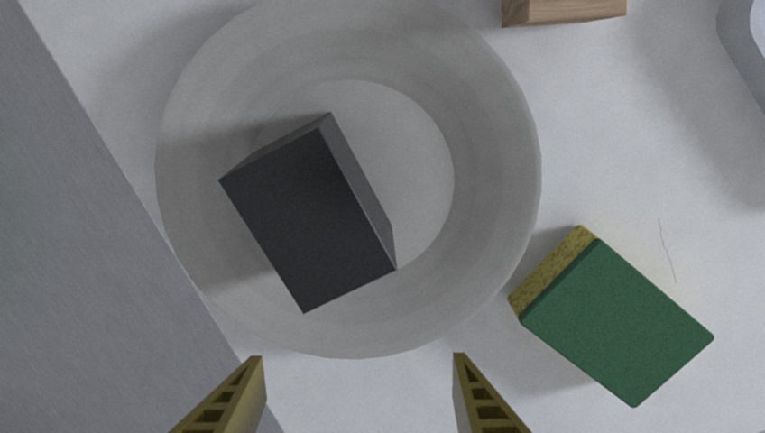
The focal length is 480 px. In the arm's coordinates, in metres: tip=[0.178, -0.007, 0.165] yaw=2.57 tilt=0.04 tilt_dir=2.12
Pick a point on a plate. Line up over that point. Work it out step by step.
Plate: at (404, 137)
Where the gripper would land: (363, 242)
Gap right in the image: about 0.022 m
Gap up in the image: about 0.036 m
Image right, in the arm's axes = (cos(yaw), sin(yaw)) = (cos(2.57), sin(2.57)) = (-0.841, 0.541)
Image up, in the arm's axes = (-sin(yaw), cos(yaw)) = (-0.541, -0.841)
Move = gap right * image right + gap up * image up = 0.022 * (-0.841, 0.541) + 0.036 * (-0.541, -0.841) = (-0.038, -0.018) m
New position = tip + move = (0.178, -0.007) + (-0.038, -0.018) = (0.140, -0.025) m
Length of the move = sqrt((-0.038)^2 + (-0.018)^2) = 0.042 m
Lined up before the move (within 0.02 m)? 0.042 >= 0.02, so no
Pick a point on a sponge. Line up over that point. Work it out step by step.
Sponge: at (607, 317)
Where the gripper would land: (363, 242)
Gap right in the image: about 0.131 m
Gap up in the image: about -0.063 m
Image right, in the arm's axes = (cos(yaw), sin(yaw)) = (cos(2.57), sin(2.57)) = (-0.841, 0.541)
Image up, in the arm's axes = (-sin(yaw), cos(yaw)) = (-0.541, -0.841)
Move = gap right * image right + gap up * image up = 0.131 * (-0.841, 0.541) + (-0.063) * (-0.541, -0.841) = (-0.076, 0.124) m
New position = tip + move = (0.178, -0.007) + (-0.076, 0.124) = (0.102, 0.117) m
Length of the move = sqrt((-0.076)^2 + 0.124^2) = 0.145 m
Lined up before the move (within 0.02 m)? 0.145 >= 0.02, so no
